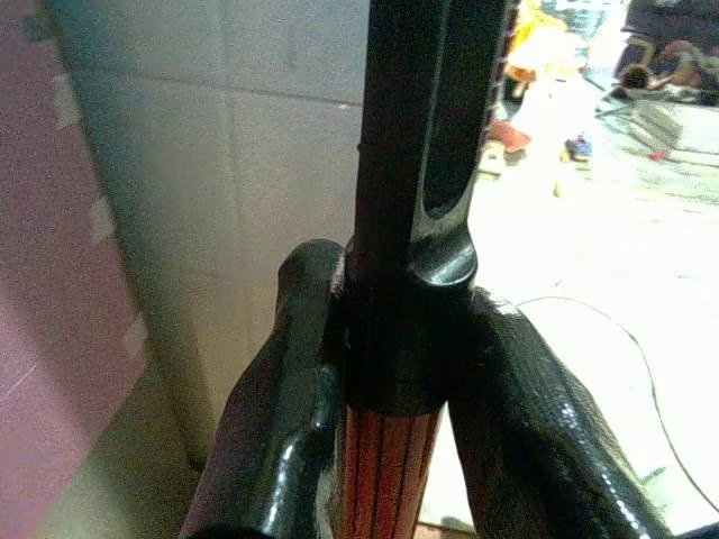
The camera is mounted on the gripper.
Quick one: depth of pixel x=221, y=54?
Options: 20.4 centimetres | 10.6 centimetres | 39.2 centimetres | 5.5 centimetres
39.2 centimetres
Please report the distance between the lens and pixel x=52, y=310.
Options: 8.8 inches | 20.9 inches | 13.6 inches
13.6 inches
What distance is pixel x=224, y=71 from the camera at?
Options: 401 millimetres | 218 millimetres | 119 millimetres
401 millimetres
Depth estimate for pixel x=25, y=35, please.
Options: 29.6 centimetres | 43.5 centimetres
29.6 centimetres
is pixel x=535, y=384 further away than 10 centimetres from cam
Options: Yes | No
No
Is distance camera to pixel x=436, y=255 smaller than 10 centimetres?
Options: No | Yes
Yes
